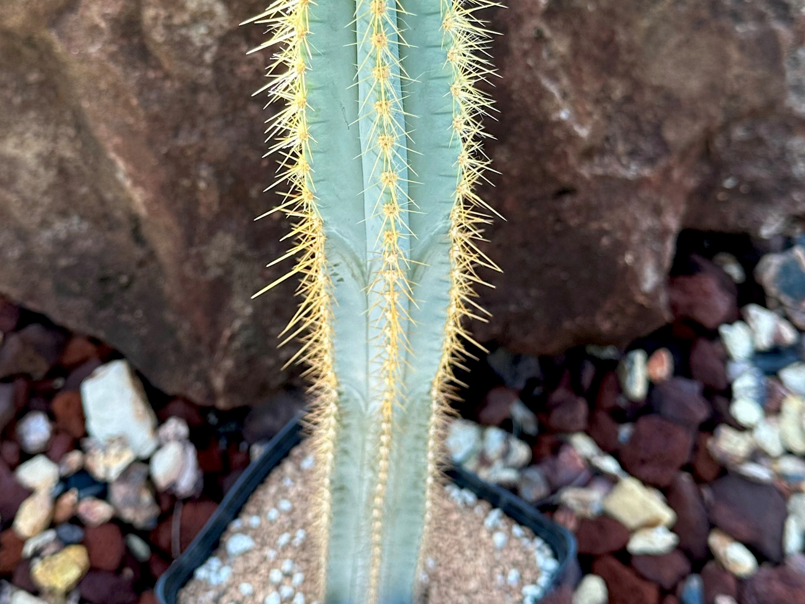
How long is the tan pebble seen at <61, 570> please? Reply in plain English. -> I'd say 0.023m.
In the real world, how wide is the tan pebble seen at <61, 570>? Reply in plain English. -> I'd say 0.015m.
